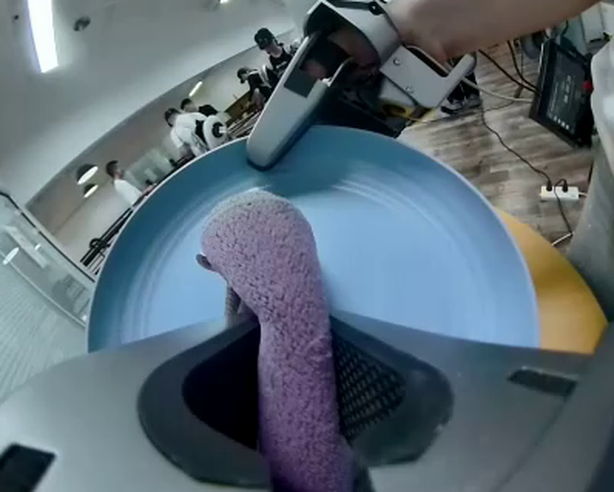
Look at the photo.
The camera's distance to the surface at (124, 88) comes out to two hundred fifty-five centimetres.
The surface at (90, 134) sits two hundred thirty-seven centimetres from the camera.
In this image, the depth of the surface at (91, 139) is roughly two hundred forty centimetres.
The direct distance between the surface at (212, 31) and the surface at (90, 134) works out to three hundred thirty-nine centimetres.
From the lens, the surface at (196, 0) is about two hundred seventy-eight centimetres away.
The picture puts the surface at (164, 82) at a depth of three hundred one centimetres.
The distance of the surface at (227, 47) from the surface at (164, 82) is about one hundred eighty-four centimetres.
The camera sees the surface at (212, 31) at a depth of three hundred thirty-seven centimetres.
